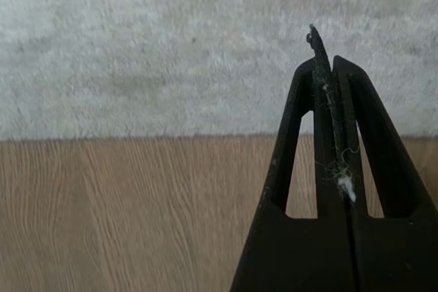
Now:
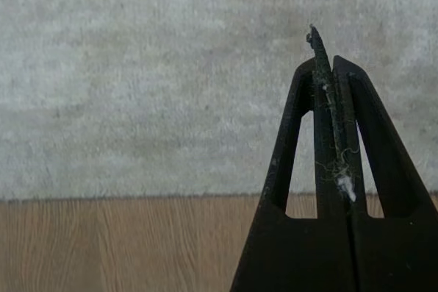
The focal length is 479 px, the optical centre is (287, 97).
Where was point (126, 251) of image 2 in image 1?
[115, 192]
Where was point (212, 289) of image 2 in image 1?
[210, 229]
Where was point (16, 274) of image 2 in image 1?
[2, 214]
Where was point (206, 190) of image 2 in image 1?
[197, 131]
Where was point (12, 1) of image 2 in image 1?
out of view
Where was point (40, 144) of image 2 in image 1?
[6, 82]
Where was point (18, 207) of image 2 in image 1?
out of view
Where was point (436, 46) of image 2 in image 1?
out of view
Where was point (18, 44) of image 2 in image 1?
out of view
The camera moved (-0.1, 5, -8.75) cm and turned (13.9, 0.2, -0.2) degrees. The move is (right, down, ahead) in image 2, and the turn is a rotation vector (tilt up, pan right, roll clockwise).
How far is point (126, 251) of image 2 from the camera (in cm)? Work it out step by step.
In image 1: (115, 192)
Lens distortion: small
Corrected for the turn = (115, 192) rotated by (-13.9, -0.2, 0.2) degrees = (98, 321)
Shift in y = 321 - 251 = 70 px
Pixels from centre = 321 - 97 = 224 px
Depth = (focal length * move down - pixels from centre * move ahead) / shift = (479 * 5 - 224 * (-8.75)) / 70 = (2395 - (-1960)) / 70 = 4355 / 70 = 62.2 cm
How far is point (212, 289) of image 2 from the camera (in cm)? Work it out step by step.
In image 1: (210, 229)
Lens distortion: small
Corrected for the turn = (210, 229) rotated by (-13.9, -0.2, 0.2) degrees = (199, 366)
Shift in y = 366 - 289 = 77 px
Pixels from centre = 366 - 97 = 269 px
Depth = (focal length * move down - pixels from centre * move ahead) / shift = (479 * 5 - 269 * (-8.75)) / 77 = (2395 - (-2353.75)) / 77 = 4748.75 / 77 = 61.7 cm
